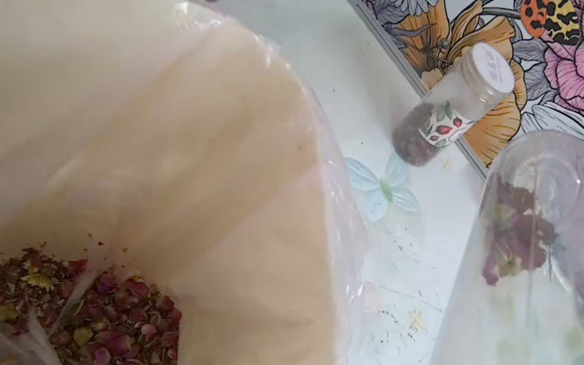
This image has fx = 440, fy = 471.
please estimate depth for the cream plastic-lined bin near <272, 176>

20.7 cm

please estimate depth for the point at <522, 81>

61.1 cm

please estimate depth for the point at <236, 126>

23.0 cm

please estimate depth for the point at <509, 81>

46.2 cm

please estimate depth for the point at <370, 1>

76.5 cm

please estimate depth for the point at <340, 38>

64.4 cm

